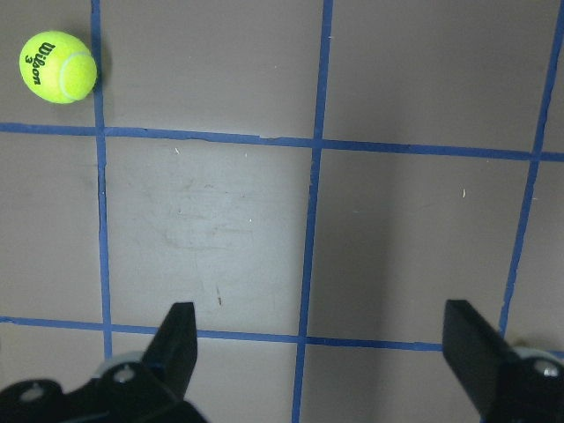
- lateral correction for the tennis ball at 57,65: 22.9 centimeters to the left
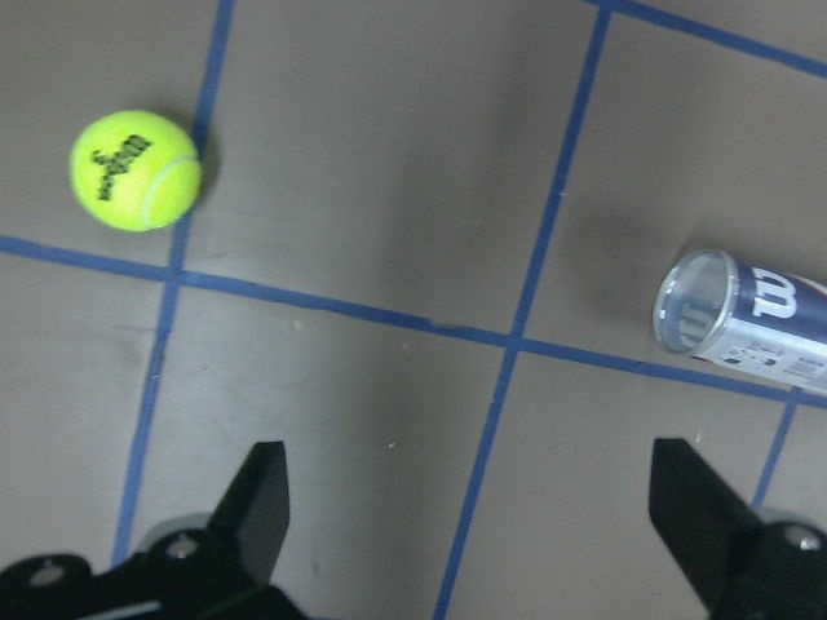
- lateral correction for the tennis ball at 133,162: 17.0 centimeters to the left
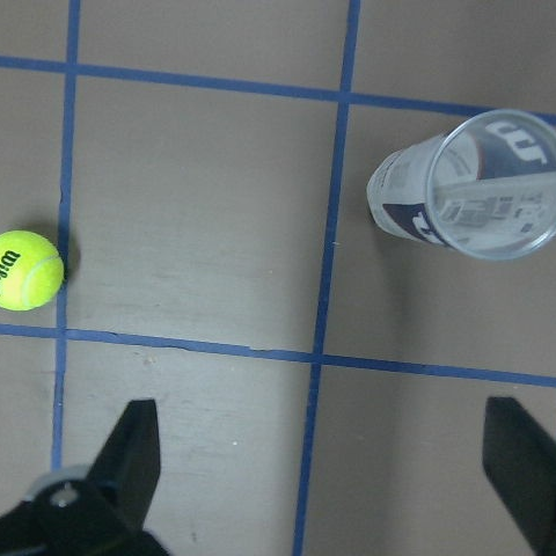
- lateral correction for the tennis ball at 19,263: 22.5 centimeters to the left
